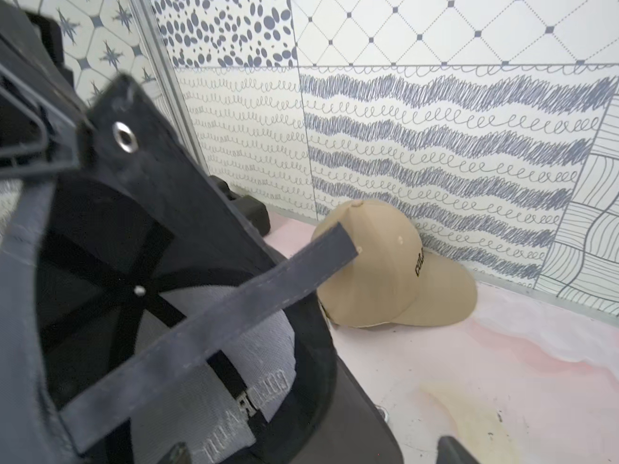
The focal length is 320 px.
What is the lateral distance, with direction, from the gripper tips to the tan cap seen at (390, 275)? [centimetres] Answer: right by 10.1
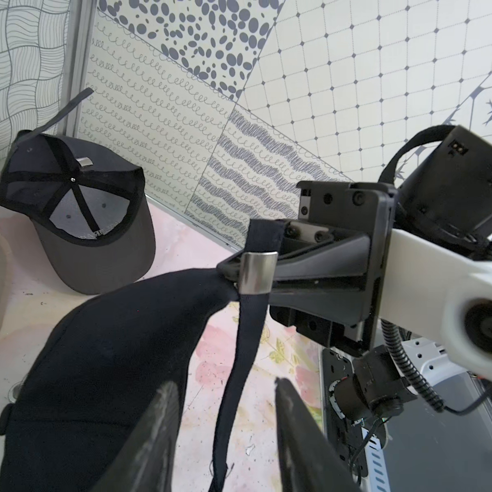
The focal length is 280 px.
What is the lateral distance, with direction, from the gripper tips to the long loose strap seen at (238, 362)? [centimetres] Answer: right by 0.6
